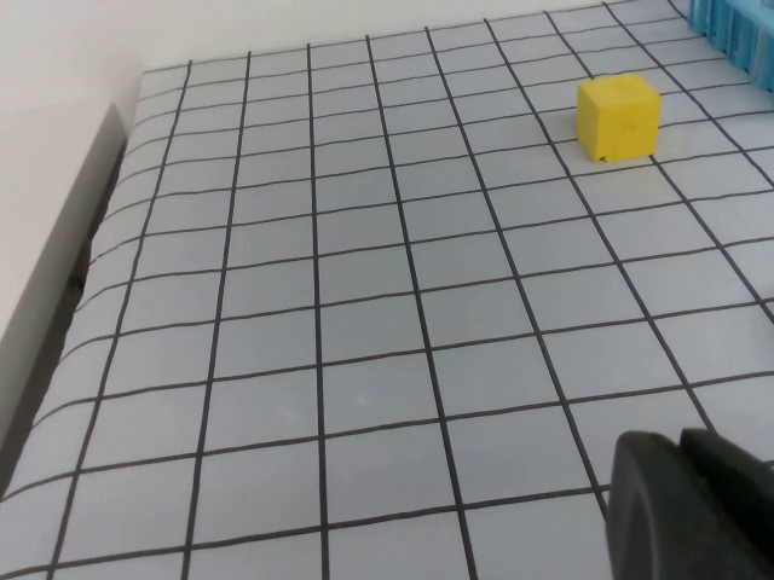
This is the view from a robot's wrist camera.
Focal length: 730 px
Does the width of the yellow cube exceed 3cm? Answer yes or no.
Yes
